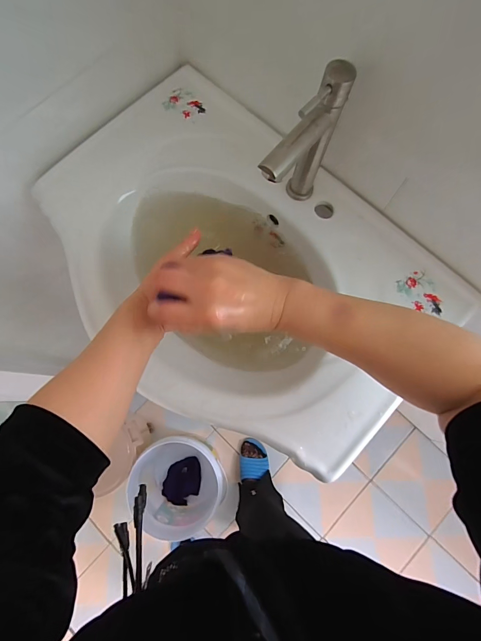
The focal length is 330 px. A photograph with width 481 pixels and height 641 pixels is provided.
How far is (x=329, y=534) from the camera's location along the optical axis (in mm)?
1061

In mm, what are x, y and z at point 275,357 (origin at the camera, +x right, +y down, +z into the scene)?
(52, 54, 482)

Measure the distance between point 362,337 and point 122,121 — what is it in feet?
1.67

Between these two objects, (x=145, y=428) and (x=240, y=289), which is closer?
(x=240, y=289)

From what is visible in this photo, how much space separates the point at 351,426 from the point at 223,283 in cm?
26.8

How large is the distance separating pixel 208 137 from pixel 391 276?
356 millimetres

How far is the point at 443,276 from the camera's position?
0.46 meters

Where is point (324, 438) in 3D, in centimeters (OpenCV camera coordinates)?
(10.6, 14.9, 41.5)

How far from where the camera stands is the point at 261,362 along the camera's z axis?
50.2cm

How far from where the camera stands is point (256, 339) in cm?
48.4

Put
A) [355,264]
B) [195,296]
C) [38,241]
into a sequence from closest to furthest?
1. [195,296]
2. [355,264]
3. [38,241]

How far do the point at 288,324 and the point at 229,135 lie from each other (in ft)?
1.25

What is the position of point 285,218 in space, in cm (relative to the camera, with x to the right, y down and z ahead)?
(6.9, -15.6, 50.1)

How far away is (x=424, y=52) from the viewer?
1.622ft

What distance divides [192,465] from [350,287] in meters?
0.88

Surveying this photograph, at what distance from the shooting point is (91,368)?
300 mm

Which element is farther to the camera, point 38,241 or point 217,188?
point 38,241

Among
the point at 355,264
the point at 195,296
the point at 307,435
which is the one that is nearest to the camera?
the point at 195,296

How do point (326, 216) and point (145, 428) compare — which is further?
point (145, 428)

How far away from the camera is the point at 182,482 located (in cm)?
108.2

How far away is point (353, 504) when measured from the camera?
109.2cm

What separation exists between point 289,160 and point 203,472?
3.386 ft

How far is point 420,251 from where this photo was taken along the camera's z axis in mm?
463
